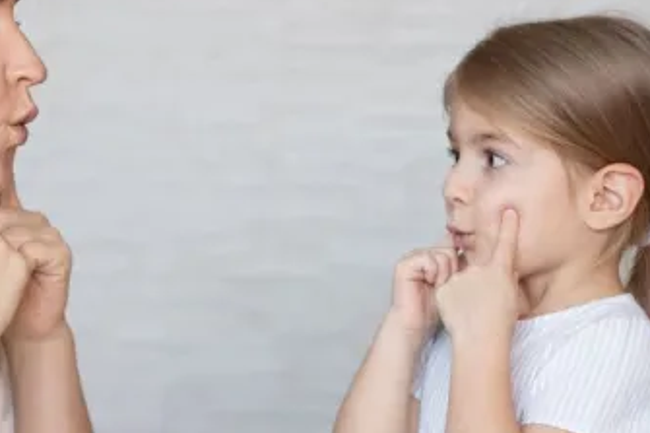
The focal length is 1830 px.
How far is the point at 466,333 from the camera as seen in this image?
151cm

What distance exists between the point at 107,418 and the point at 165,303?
0.24 meters

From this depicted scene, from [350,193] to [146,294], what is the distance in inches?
16.5

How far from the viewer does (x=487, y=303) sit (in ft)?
5.00

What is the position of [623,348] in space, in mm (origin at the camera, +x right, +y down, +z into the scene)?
(253, 112, 1569)

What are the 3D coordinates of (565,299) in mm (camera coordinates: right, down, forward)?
(214, 74, 1643)

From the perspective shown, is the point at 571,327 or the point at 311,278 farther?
the point at 311,278

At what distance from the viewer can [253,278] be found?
3313mm

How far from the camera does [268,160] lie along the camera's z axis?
3305mm

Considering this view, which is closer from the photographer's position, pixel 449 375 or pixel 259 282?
pixel 449 375

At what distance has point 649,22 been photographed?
3.25 meters

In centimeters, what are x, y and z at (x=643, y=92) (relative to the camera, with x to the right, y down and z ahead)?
(28, -11, 166)

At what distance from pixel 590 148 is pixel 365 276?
1.67 metres

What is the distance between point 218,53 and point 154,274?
419 mm

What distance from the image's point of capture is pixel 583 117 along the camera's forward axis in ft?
5.33

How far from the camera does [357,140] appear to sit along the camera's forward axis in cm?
329

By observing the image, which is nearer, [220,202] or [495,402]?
[495,402]

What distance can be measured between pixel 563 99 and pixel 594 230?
12 centimetres

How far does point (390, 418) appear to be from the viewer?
1687 millimetres

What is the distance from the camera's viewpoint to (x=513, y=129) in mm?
1624
